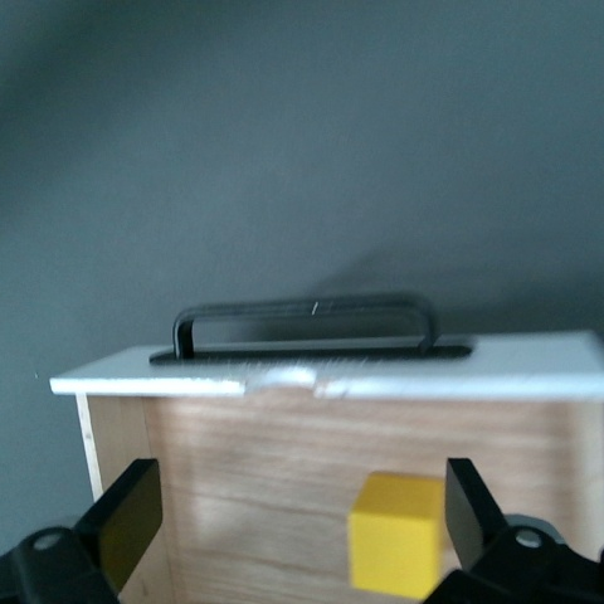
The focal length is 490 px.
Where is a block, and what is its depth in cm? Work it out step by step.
Location: (395, 531)
Endpoints: (349, 533), (442, 538)
Size in pixels = √((442 - 349)² + (538 - 533)²) = 93 px
Actual size ≈ 5.3 cm
Distance from the camera = focal length × actual size / size in pixels = 490 × 5.3 / 93 = 27.9 cm
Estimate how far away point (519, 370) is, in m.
0.234
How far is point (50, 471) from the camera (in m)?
0.559
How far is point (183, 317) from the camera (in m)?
0.316
